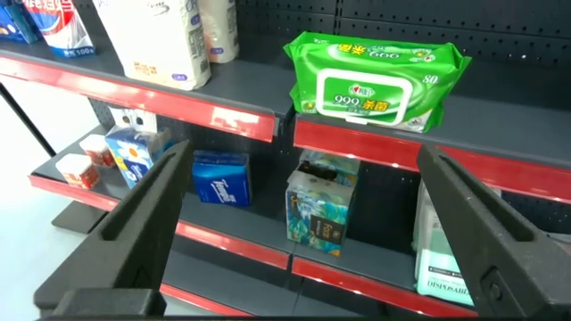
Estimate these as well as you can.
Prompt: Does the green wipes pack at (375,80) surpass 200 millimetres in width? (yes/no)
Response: no

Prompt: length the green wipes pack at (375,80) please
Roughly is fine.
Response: I'd guess 188 millimetres.

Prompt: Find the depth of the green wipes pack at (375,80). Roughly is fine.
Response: Estimated at 351 millimetres.

